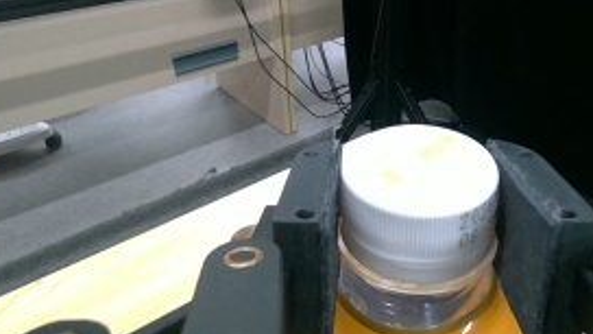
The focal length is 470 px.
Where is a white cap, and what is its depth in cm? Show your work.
Location: (419, 171)
Endpoints: (341, 204), (495, 204)
Apparent size = 495 − 341 = 154 px
Real size ≈ 2.8 cm
Distance = focal length × real size / apparent size = 470 × 2.8 / 154 = 8.5 cm
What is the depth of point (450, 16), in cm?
149.3
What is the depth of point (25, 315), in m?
0.41
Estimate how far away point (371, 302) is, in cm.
8.8
